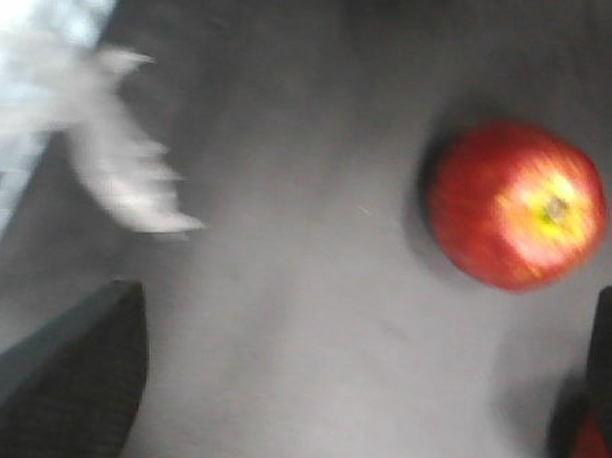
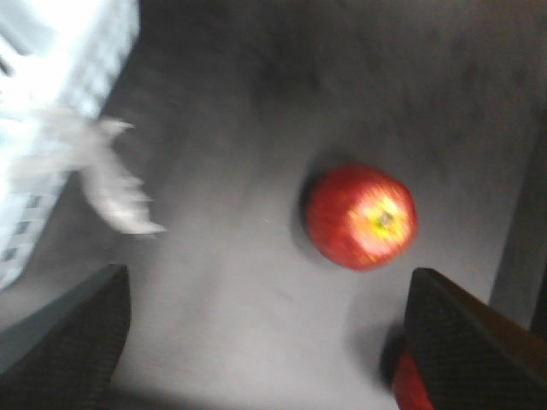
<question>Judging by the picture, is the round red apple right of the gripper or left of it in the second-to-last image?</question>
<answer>Right.</answer>
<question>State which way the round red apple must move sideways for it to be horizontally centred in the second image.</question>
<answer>Left.</answer>
